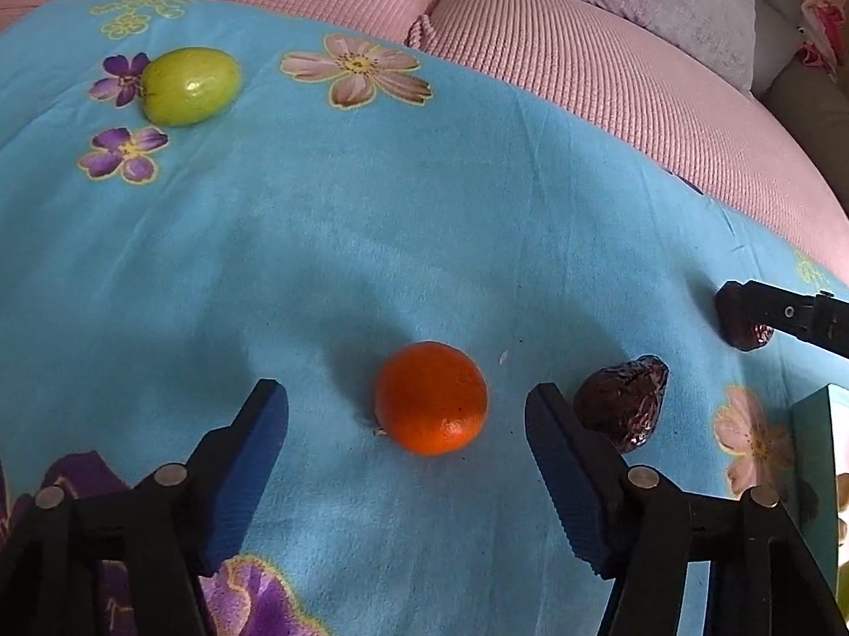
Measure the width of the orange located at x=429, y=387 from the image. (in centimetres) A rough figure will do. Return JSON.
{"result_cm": 3}
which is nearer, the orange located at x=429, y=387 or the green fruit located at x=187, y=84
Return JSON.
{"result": "orange"}
